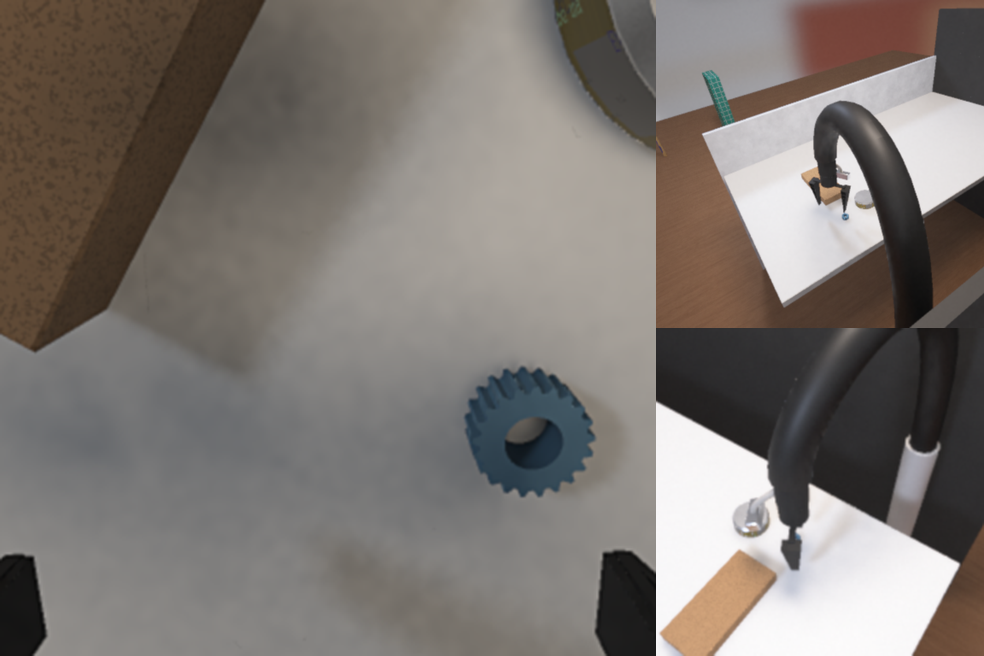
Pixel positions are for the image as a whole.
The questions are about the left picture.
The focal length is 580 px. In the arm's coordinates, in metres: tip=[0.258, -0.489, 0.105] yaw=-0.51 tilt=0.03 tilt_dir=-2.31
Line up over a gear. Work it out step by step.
Gear: pixel (540, 452)
Spot straight below the gripper: (336, 456)
Error right in the picture ~ 0.050 m
Error up in the picture ~ 0.005 m
Picture right, in the arm's axes = (cos(yaw), sin(yaw)) = (cos(-0.51), sin(-0.51)) = (0.873, -0.488)
Picture up, in the arm's axes = (-sin(yaw), cos(yaw)) = (0.488, 0.873)
Move = error right * picture right + error up * picture up = 0.050 * (0.873, -0.488) + 0.005 * (0.488, 0.873) = (0.046, -0.020) m
New position = tip + move = (0.258, -0.489) + (0.046, -0.020) = (0.304, -0.509) m
Length of the move = sqrt(0.046**2 + (-0.020)**2) = 0.050 m
Lined up already (within 0.02 m)? 0.050 >= 0.02, so no
